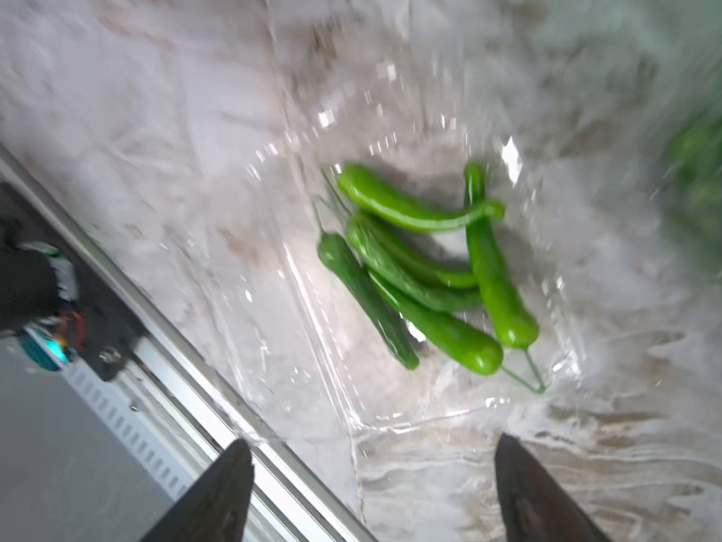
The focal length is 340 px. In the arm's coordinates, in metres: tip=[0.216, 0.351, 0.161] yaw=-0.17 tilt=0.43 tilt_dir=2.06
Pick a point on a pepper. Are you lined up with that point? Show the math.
Pepper: pixel (369, 192)
Going straight down, the gripper lands at: (427, 329)
Gap right in the picture ≈ -0.038 m
Gap up in the picture ≈ 0.077 m
Picture right, in the arm's axes = (cos(yaw), sin(yaw)) = (cos(-0.17), sin(-0.17)) = (0.986, -0.169)
Picture up, in the arm's axes = (-sin(yaw), cos(yaw)) = (0.169, 0.986)
Move = gap right × picture right + gap up × picture up = -0.038 × (0.986, -0.169) + 0.077 × (0.169, 0.986) = (-0.024, 0.082) m
Target = tip + move = (0.216, 0.351) + (-0.024, 0.082) = (0.192, 0.433) m
Distance to move = √((-0.024)² + 0.082²) = 0.085 m
Lined up (within 0.02 m)? 0.085 ≥ 0.02, so no
